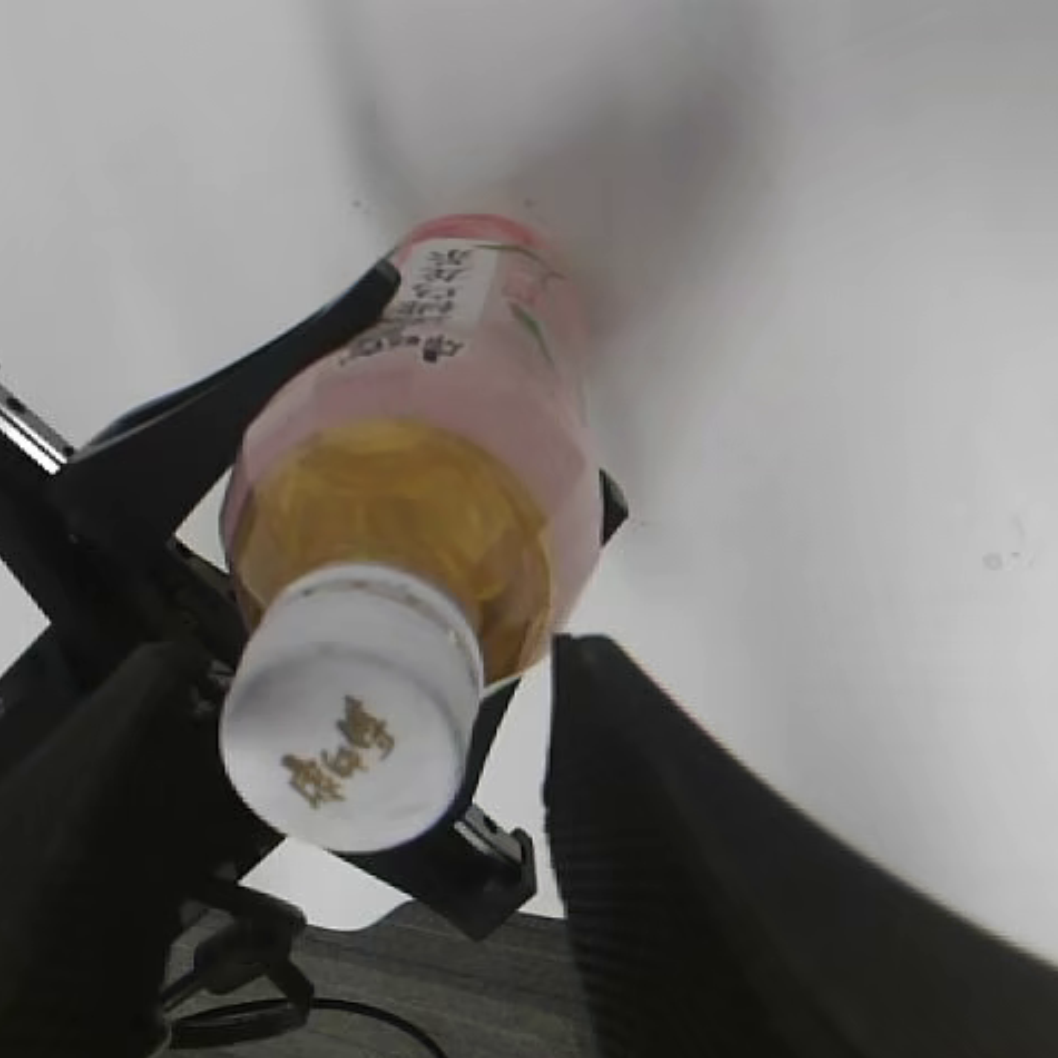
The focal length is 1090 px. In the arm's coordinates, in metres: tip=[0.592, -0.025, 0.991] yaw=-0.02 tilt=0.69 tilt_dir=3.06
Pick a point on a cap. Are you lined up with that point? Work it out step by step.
Cap: at (348, 709)
Where the gripper would land if lowered vertically: (444, 670)
Error right in the picture ~ -0.008 m
Error up in the picture ~ -0.004 m
Picture right, in the arm's axes = (cos(yaw), sin(yaw)) = (cos(-0.02), sin(-0.02)) = (1.000, -0.020)
Picture up, in the arm's axes = (-sin(yaw), cos(yaw)) = (0.020, 1.000)
Move = error right * picture right + error up * picture up = -0.008 * (1.000, -0.020) + (-0.004) * (0.020, 1.000) = (-0.008, -0.004) m
Goal = tip + move = (0.592, -0.025) + (-0.008, -0.004) = (0.584, -0.029) m
Distance to move = sqrt((-0.008)**2 + (-0.004)**2) = 0.009 m
Lined up (within 0.02 m)? 0.009 < 0.02, so yes
